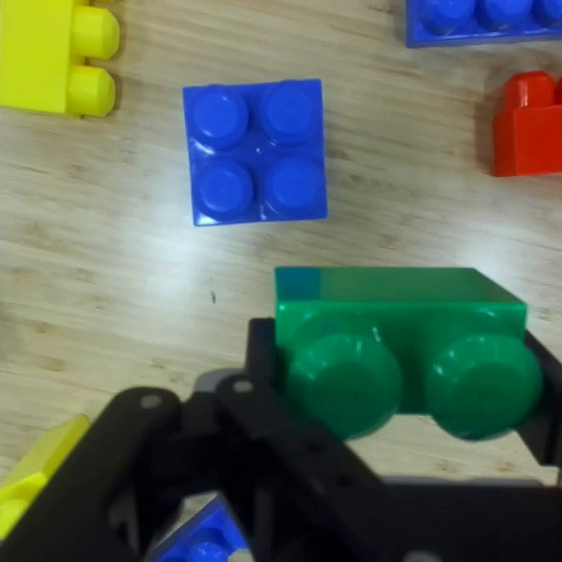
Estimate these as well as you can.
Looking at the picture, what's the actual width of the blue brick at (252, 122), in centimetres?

Best guess: 6.1 centimetres.

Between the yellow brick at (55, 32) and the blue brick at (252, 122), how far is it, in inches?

Roughly 5.4 inches.

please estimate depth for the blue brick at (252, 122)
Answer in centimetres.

Close to 25.4 centimetres.

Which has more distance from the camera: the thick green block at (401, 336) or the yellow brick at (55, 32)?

Probably the yellow brick.

